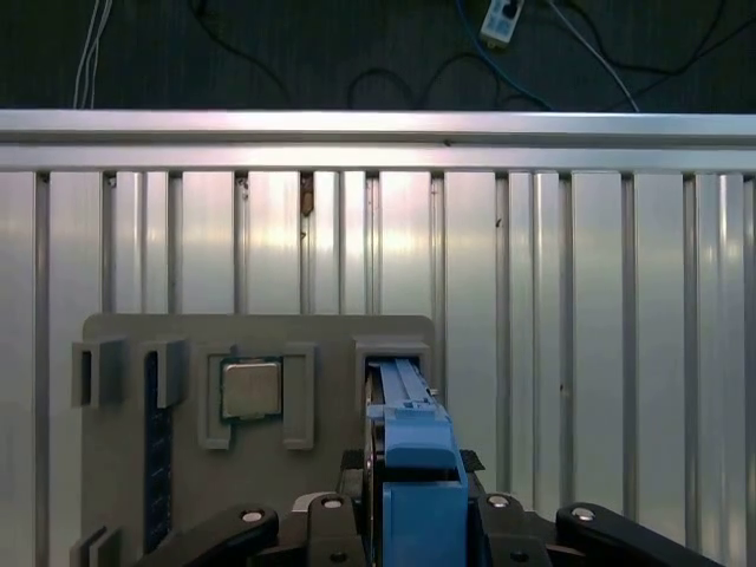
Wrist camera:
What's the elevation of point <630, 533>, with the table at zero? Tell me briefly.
Relative to the table, the height of point <630, 533> is 18cm.
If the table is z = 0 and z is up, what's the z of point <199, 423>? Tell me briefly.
Point <199, 423> is 2cm above the table.
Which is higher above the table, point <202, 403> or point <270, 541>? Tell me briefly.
The one that's higher is point <270, 541>.
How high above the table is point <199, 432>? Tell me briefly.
Measured up from the table, point <199, 432> is at 2cm.
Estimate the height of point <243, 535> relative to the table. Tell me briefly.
Relative to the table, the height of point <243, 535> is 18cm.
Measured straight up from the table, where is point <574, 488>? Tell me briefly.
Point <574, 488> is 0cm above the table.
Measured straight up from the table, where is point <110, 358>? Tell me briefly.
Point <110, 358> is 2cm above the table.
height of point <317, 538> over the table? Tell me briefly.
Relative to the table, the height of point <317, 538> is 19cm.
